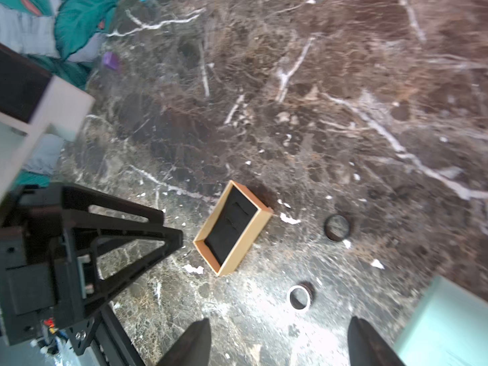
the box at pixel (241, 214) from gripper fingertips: 143 mm.
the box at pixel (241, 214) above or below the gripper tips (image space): Above.
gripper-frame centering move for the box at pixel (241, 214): 35 mm to the left, 22 mm down.
